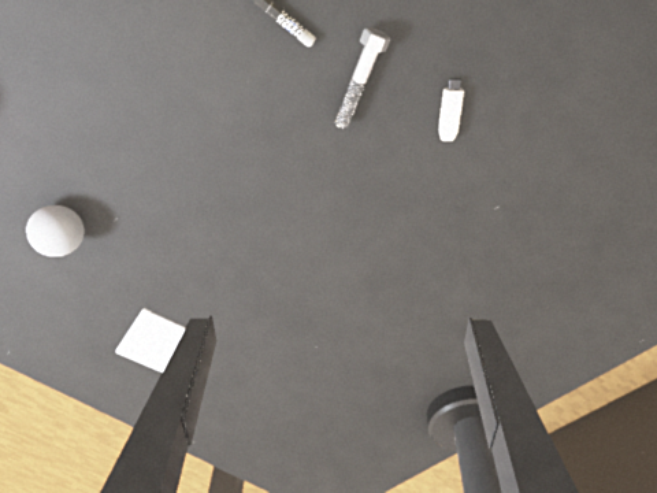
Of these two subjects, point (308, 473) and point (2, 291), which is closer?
point (2, 291)

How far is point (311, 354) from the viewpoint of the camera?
53.6 centimetres

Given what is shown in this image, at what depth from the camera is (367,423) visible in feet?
1.965

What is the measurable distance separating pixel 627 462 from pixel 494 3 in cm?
181.2

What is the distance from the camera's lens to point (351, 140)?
15.77 inches

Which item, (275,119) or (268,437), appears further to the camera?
(268,437)

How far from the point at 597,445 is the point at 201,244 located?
1818 millimetres

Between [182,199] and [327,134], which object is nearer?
[327,134]

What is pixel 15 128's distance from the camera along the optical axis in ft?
1.325

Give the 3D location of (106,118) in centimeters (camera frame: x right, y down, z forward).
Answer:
(-15.9, -9.2, 39.7)

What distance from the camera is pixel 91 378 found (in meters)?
0.568

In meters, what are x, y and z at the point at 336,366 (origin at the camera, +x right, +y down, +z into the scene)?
(0.008, 0.118, 0.546)

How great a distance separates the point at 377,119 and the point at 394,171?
1.74 inches

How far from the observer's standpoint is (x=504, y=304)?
19.30 inches

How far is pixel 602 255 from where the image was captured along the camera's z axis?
0.454 metres

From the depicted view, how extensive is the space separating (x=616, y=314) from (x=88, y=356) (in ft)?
1.645

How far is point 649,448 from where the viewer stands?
169.3cm
